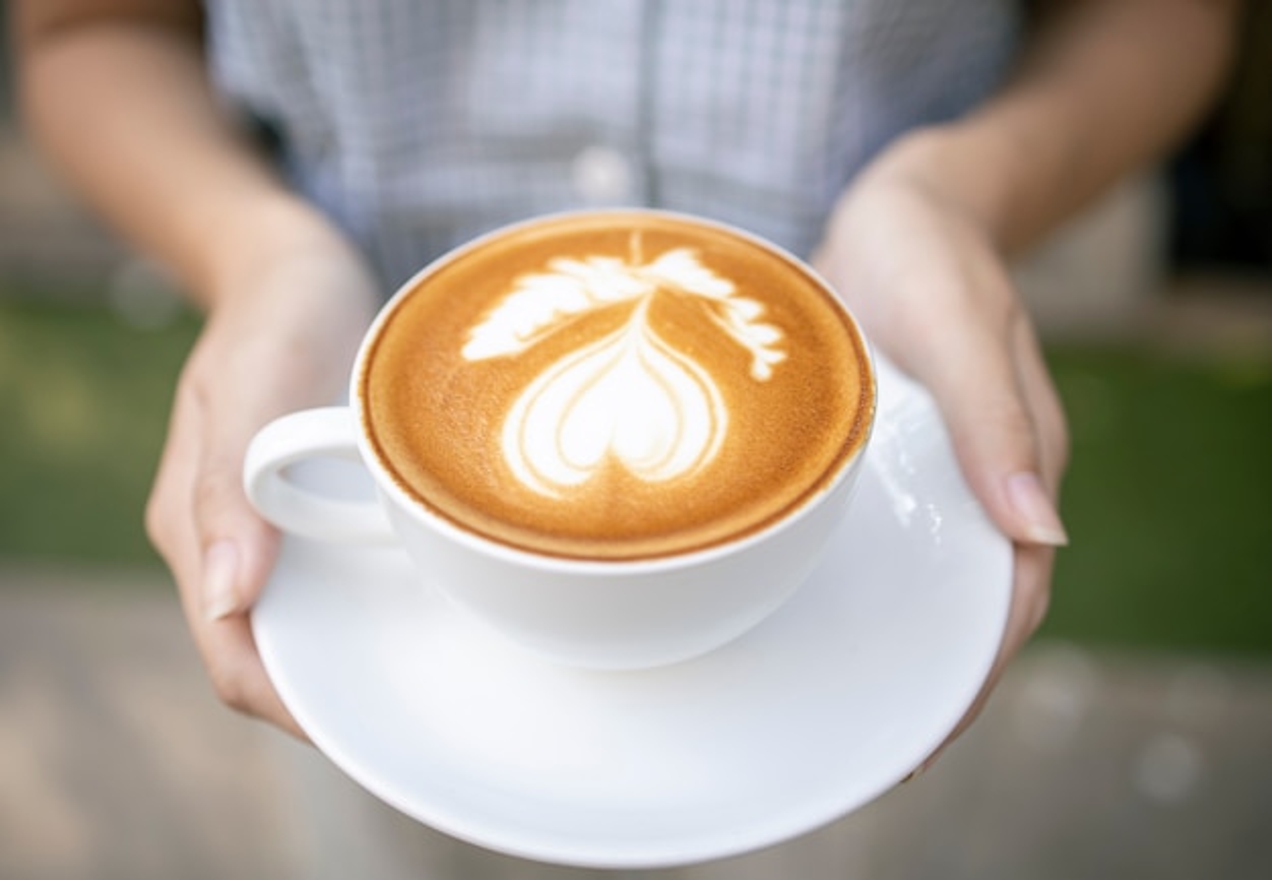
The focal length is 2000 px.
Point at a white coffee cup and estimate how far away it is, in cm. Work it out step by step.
Pixel: (555, 582)
Opposite edges: (244, 472), (799, 582)
Span in the image = √((799 - 244)² + (582 - 472)²) = 566 px
Physical span ≈ 11.0 cm
Depth = focal length · physical span / span in the image = 2000 · 11.0 / 566 = 38.9 cm
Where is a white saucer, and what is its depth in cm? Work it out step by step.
Pixel: (675, 720)
Opposite edges: (315, 738), (1004, 622)
Span in the image = √((1004 - 315)² + (738 - 622)²) = 699 px
Physical span ≈ 14.3 cm
Depth = focal length · physical span / span in the image = 2000 · 14.3 / 699 = 40.9 cm
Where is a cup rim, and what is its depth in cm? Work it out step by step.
Pixel: (592, 561)
Opposite edges: (356, 415), (876, 411)
Span in the image = √((876 - 356)² + (415 - 411)²) = 520 px
Physical span ≈ 9.9 cm
Depth = focal length · physical span / span in the image = 2000 · 9.9 / 520 = 38.1 cm
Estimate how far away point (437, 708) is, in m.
0.409
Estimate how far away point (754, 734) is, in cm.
40.5
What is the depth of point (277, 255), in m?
0.511
